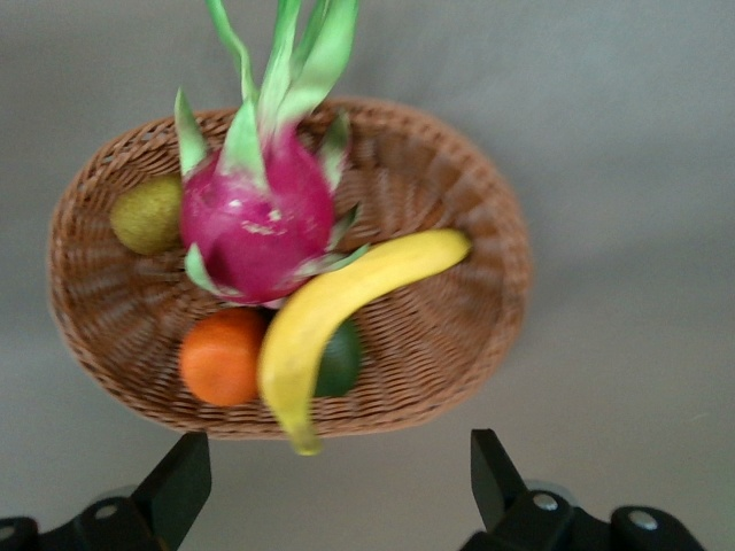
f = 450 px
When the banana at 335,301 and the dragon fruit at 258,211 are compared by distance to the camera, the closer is the dragon fruit.
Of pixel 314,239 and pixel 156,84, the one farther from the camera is pixel 156,84.
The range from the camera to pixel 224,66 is 33.8 centimetres.
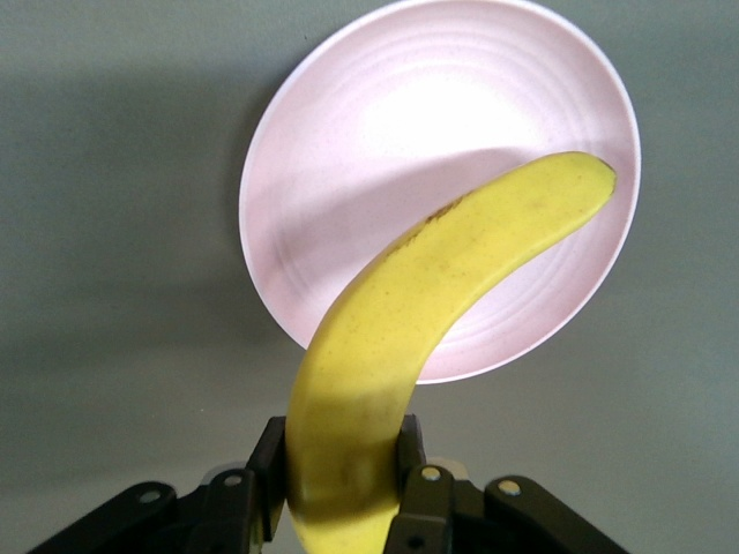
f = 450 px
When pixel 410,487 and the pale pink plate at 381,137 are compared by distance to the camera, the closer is pixel 410,487.
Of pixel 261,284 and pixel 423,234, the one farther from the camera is pixel 261,284.
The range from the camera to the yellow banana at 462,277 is 14.1 centimetres.
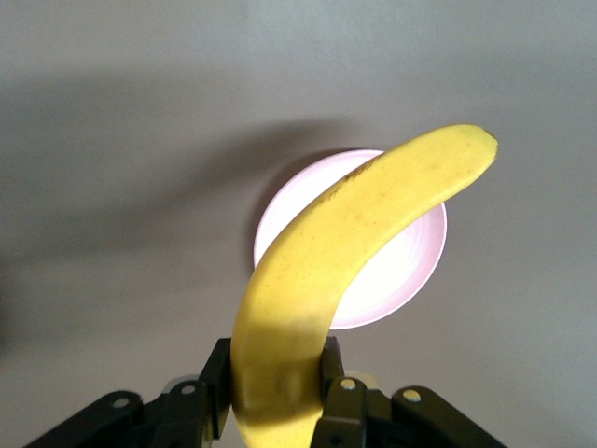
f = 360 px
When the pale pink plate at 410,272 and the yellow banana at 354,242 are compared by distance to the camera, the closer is the yellow banana.
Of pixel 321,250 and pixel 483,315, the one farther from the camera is pixel 483,315.
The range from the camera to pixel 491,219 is 40.3 centimetres.
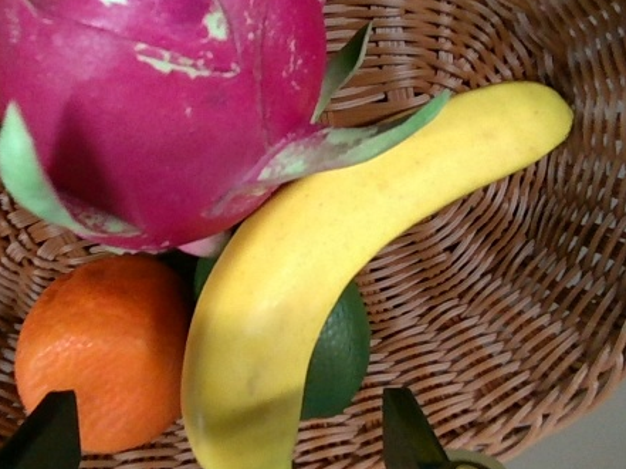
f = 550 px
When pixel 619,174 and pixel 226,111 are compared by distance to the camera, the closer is pixel 226,111.
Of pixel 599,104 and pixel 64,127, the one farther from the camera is pixel 599,104.
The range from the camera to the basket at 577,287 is 22.4 centimetres.
